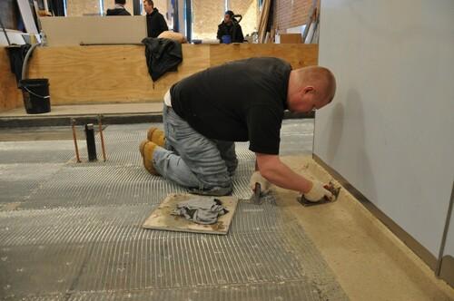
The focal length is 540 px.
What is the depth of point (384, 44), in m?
2.406
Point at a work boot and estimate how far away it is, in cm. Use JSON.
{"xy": [148, 156], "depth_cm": 309.0}
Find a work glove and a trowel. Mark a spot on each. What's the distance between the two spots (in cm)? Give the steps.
Work glove: at (318, 193), depth ≈ 266.8 cm
Trowel: at (324, 199), depth ≈ 273.2 cm
Difference in the image plane ≈ 5.4 cm
Depth difference = 273.2 - 266.8 = 6.4 cm
Straight-line distance = sqrt(difference in the image plane^2 + depth difference^2) = sqrt(5.4^2 + 6.4^2) = 8.4 cm
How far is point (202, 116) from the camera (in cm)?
277.9
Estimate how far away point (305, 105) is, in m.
2.542
